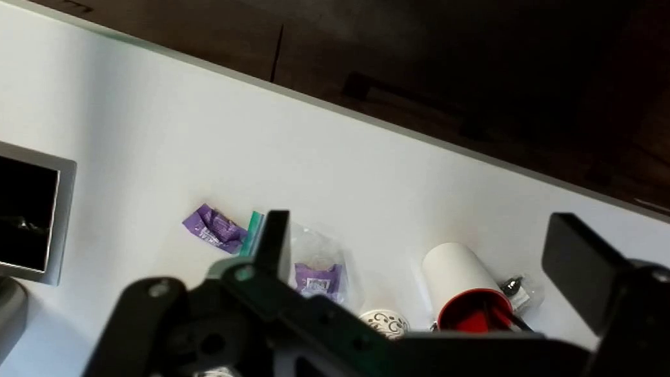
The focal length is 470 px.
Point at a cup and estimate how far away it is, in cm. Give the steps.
Pixel: (456, 294)
Endpoints: (429, 296), (494, 281)
Span in pixels = √((494 - 429)² + (296 - 281)²) = 67 px
Real span ≈ 8.0 cm
Depth = focal length · real span / span in pixels = 470 · 8.0 / 67 = 56.1 cm
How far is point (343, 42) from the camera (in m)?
1.44
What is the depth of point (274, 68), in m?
1.46
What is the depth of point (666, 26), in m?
1.32
